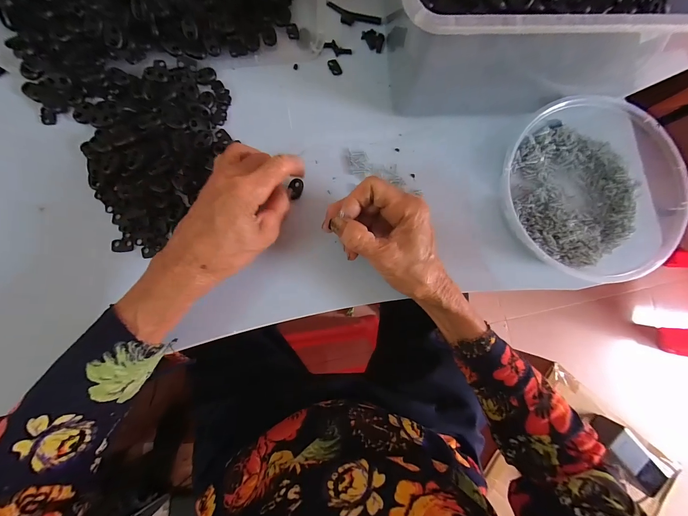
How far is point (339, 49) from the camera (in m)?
0.321
